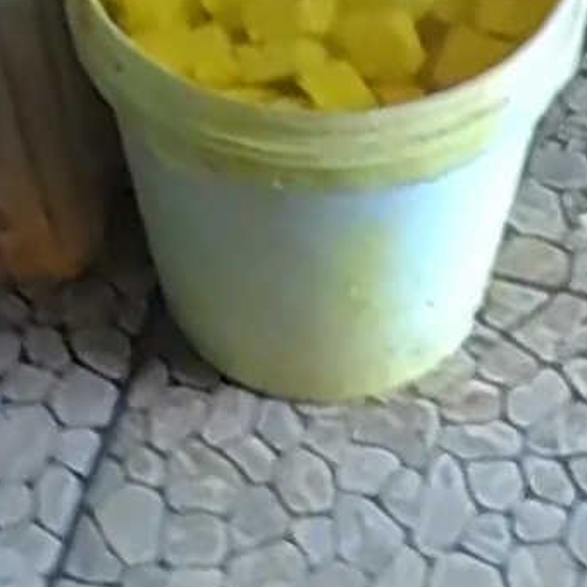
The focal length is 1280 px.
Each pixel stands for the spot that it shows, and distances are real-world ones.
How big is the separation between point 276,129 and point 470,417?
0.364m

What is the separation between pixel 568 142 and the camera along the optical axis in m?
1.123

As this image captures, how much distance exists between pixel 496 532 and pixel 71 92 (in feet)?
1.424

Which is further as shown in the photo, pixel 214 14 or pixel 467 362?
pixel 467 362

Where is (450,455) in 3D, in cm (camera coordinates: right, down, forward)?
(11.8, 12.2, 96.1)

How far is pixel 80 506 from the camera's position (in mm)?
941

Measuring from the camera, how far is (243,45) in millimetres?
754

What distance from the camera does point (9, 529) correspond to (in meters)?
0.930

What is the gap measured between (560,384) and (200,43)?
411 millimetres

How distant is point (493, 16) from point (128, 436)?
42.0 cm

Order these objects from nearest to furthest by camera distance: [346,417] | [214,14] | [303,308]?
[214,14], [303,308], [346,417]

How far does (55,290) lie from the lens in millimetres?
1024

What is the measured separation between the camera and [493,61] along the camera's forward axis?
799mm

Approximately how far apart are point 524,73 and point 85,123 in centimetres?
30.5

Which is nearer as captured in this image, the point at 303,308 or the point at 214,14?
the point at 214,14

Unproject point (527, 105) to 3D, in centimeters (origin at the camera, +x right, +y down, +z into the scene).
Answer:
(15.5, -12.4, 85.0)

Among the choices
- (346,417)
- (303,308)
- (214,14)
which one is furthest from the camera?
(346,417)

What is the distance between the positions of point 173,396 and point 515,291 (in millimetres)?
289

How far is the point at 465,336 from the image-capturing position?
3.324 ft

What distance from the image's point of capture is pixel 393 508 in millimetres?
939

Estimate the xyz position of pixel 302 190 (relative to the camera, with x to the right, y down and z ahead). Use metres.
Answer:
(0.005, -0.058, 0.726)

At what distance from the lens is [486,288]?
1.034 m
